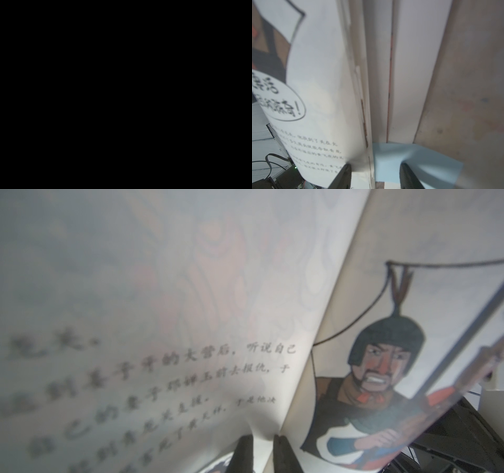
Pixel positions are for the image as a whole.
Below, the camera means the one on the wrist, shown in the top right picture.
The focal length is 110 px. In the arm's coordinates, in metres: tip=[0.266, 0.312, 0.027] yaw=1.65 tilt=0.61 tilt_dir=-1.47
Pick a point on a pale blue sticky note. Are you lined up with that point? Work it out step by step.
Pale blue sticky note: pixel (423, 162)
Spot straight below the gripper: (375, 164)
Gap right in the picture ≈ 0.033 m
Gap up in the picture ≈ 0.016 m
Picture right, in the arm's axes = (cos(yaw), sin(yaw)) = (cos(1.65), sin(1.65)) = (-0.079, 0.997)
Picture up, in the arm's axes = (-sin(yaw), cos(yaw)) = (-0.997, -0.079)
Move = gap right × picture right + gap up × picture up = 0.033 × (-0.079, 0.997) + 0.016 × (-0.997, -0.079) = (-0.019, 0.032) m
Goal = tip + move = (0.266, 0.312) + (-0.019, 0.032) = (0.247, 0.344) m
Length of the move = √((-0.019)² + 0.032²) = 0.037 m
Lined up (within 0.02 m)? 0.037 ≥ 0.02, so no
